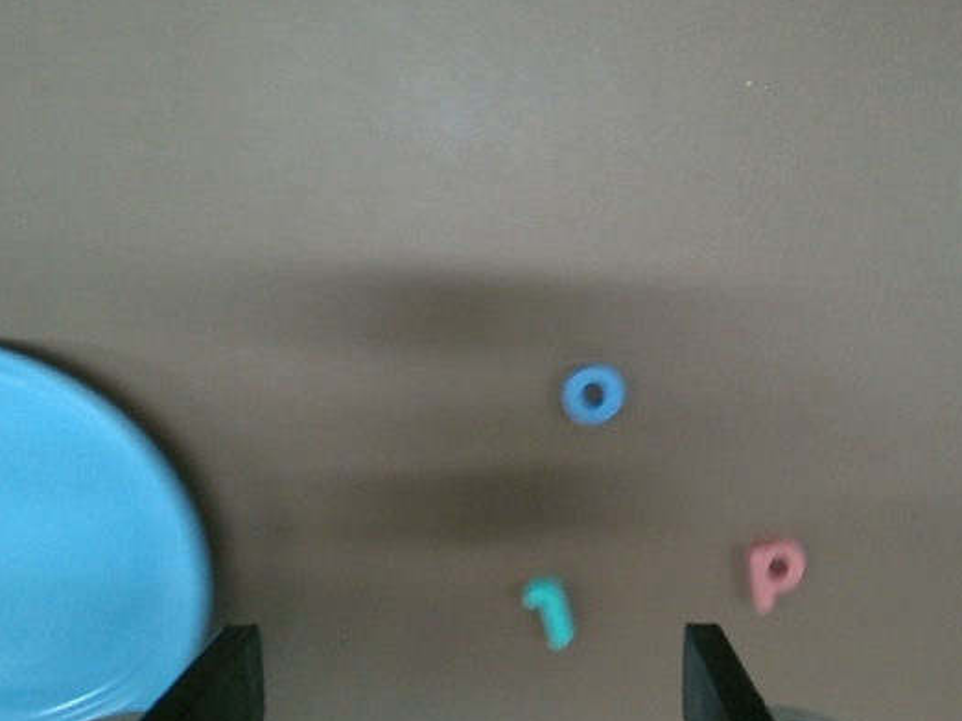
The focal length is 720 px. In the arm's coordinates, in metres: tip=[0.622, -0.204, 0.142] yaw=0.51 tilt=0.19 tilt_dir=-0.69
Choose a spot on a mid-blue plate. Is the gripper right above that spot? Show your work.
Mid-blue plate: at (37, 546)
Going straight down, the gripper lands at: (470, 423)
Error right in the image ≈ -0.183 m
Error up in the image ≈ -0.043 m
Image right, in the arm's axes = (cos(yaw), sin(yaw)) = (cos(0.51), sin(0.51)) = (0.873, 0.488)
Image up, in the arm's axes = (-sin(yaw), cos(yaw)) = (-0.488, 0.873)
Move = error right * image right + error up * image up = -0.183 * (0.873, 0.488) + (-0.043) * (-0.488, 0.873) = (-0.139, -0.127) m
Goal = tip + move = (0.622, -0.204) + (-0.139, -0.127) = (0.483, -0.331) m
Length of the move = sqrt((-0.139)^2 + (-0.127)^2) = 0.188 m
Lined up (within 0.02 m)? 0.188 >= 0.02, so no
